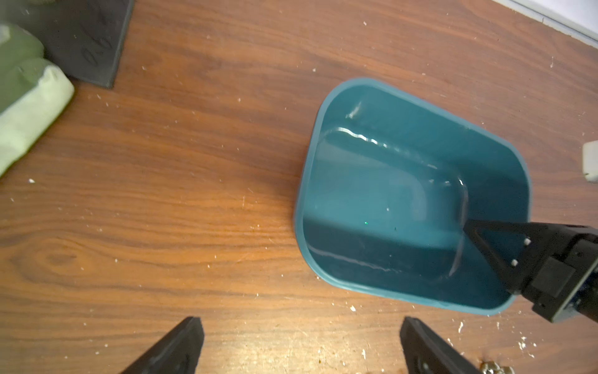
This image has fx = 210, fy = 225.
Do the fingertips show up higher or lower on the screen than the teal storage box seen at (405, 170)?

Lower

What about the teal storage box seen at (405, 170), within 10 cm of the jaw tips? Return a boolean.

False

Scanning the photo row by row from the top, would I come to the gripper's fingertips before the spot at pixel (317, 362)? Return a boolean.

True

